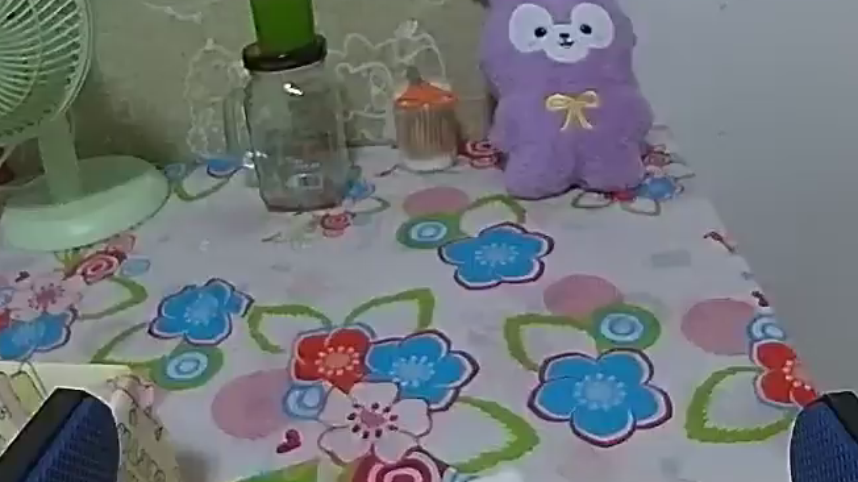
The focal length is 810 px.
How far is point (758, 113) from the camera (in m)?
0.825
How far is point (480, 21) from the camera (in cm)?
78.8
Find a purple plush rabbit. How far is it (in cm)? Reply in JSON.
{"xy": [558, 40], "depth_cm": 69.1}
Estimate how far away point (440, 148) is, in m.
0.760
